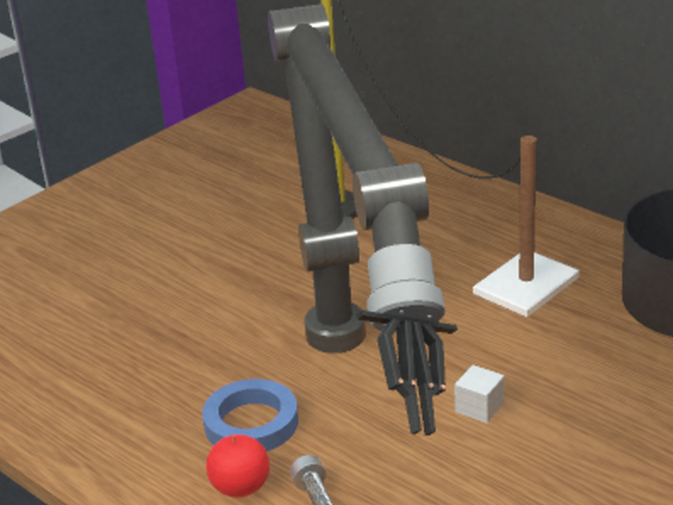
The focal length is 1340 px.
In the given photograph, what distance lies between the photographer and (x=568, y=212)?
201.0 centimetres

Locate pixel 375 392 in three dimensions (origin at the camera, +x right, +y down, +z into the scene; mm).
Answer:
(49, 175, 1678)

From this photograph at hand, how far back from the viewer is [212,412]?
5.340 feet

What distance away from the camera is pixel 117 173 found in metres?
2.202

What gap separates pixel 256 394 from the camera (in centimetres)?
166.6

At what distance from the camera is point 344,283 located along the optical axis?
171.8cm

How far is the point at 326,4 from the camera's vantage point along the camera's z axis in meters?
1.876

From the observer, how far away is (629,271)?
5.743ft

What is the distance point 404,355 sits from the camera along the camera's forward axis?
4.273 feet

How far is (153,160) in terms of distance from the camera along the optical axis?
87.93 inches
